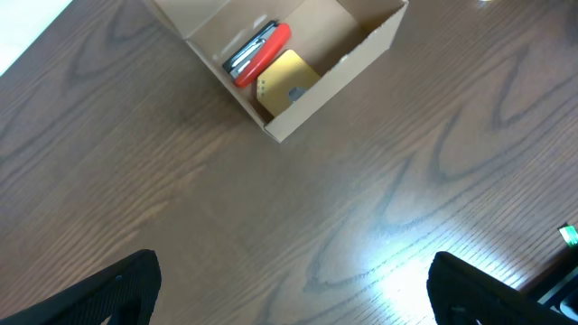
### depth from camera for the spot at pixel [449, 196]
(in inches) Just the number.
14.2

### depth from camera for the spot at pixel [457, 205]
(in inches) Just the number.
14.1

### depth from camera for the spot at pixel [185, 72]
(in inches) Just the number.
16.7

